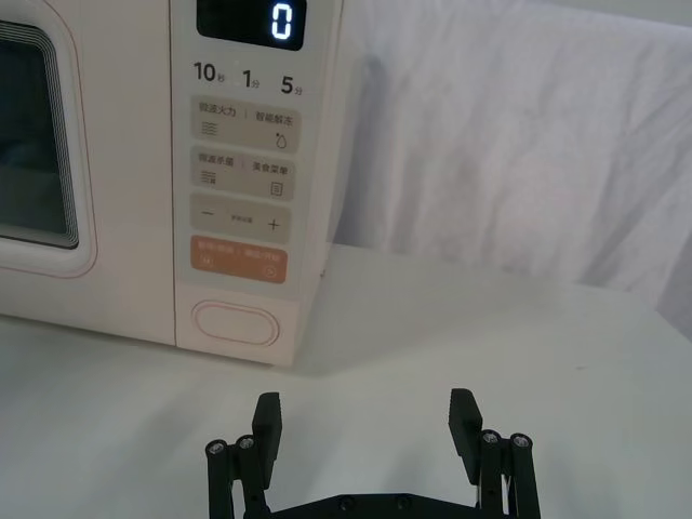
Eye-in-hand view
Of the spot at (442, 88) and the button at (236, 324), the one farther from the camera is the spot at (442, 88).
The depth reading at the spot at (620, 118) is 51 centimetres.
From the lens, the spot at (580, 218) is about 57 centimetres away.
